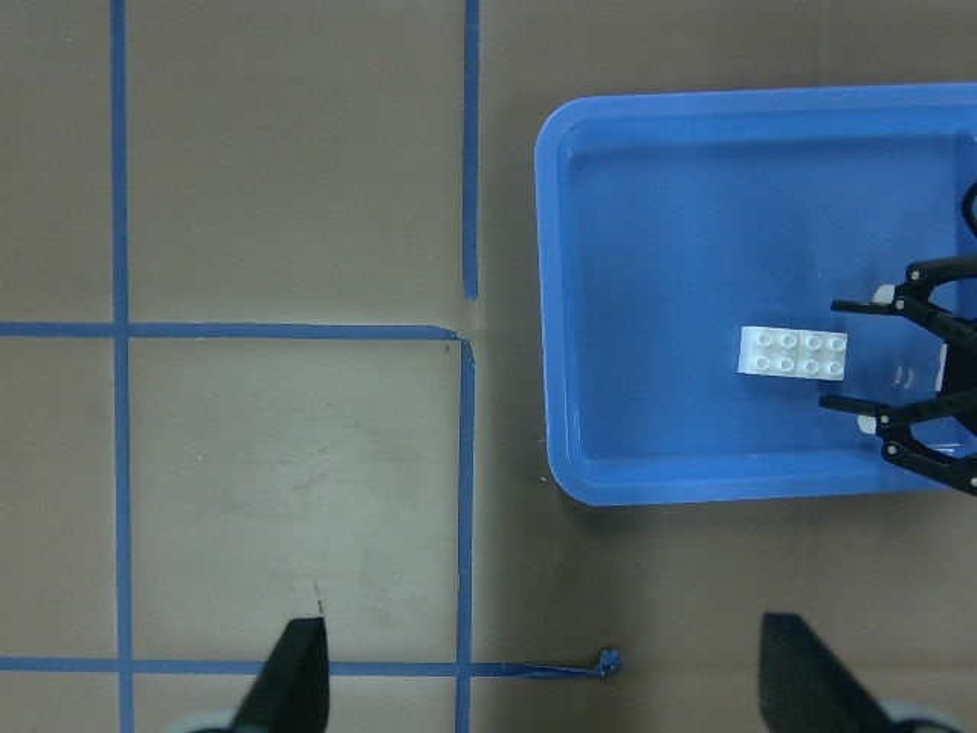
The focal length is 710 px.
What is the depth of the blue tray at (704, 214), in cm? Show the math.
Physical span ≈ 26.5 cm
Edges: (754, 93), (771, 497)
Span in the image = √((771 − 754)² + (497 − 93)²) = 404 px
Depth = focal length × physical span / span in the image = 710 × 26.5 / 404 = 46.6 cm
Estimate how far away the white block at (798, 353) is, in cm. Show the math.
Physical span ≈ 6.9 cm
Edges: (741, 349), (844, 357)
Span in the image = √((844 − 741)² + (357 − 349)²) = 103 px
Depth = focal length × physical span / span in the image = 710 × 6.9 / 103 = 47.6 cm
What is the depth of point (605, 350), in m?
0.49
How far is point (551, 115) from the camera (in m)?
0.49
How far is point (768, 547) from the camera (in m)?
0.50
